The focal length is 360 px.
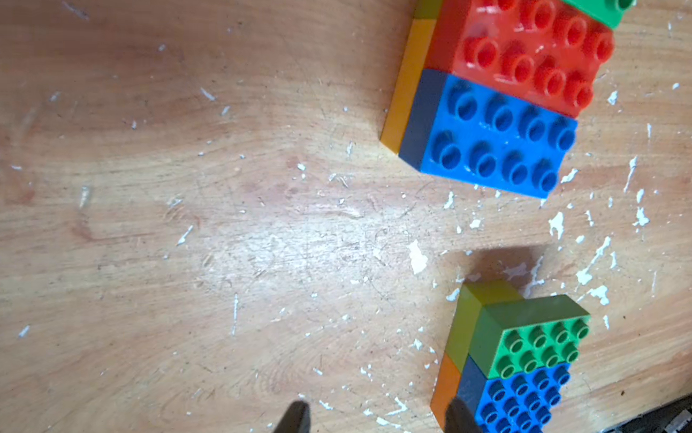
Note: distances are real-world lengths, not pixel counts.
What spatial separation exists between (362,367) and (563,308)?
120 millimetres

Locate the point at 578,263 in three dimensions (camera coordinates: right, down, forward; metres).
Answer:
(0.160, 0.030, 0.234)

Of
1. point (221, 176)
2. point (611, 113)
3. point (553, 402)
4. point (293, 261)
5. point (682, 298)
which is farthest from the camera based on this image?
point (682, 298)

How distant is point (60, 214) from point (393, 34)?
136mm

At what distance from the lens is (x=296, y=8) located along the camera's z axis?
12.9 cm

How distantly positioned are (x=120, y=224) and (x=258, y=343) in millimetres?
80

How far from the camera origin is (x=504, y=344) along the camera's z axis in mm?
180

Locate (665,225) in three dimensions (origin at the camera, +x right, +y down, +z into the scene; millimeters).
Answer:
(240, 7, 249)

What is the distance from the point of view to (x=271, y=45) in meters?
0.13

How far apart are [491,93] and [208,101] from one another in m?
0.10

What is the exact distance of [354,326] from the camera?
0.20 meters

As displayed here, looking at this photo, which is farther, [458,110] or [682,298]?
[682,298]

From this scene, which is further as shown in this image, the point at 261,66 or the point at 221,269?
the point at 221,269

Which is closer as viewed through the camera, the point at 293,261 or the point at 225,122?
the point at 225,122

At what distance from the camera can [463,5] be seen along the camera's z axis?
11.2 centimetres

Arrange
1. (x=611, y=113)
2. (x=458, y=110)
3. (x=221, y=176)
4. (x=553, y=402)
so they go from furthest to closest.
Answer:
(x=553, y=402)
(x=611, y=113)
(x=221, y=176)
(x=458, y=110)

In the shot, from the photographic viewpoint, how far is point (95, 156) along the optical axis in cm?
13.1

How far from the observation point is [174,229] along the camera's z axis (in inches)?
5.83

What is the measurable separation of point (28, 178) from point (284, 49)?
0.308ft

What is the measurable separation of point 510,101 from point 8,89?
15.9 cm

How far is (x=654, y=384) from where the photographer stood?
354mm

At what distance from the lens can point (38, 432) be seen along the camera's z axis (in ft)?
0.55

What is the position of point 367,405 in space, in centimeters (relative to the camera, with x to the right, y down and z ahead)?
(1.5, 11.1, 22.5)
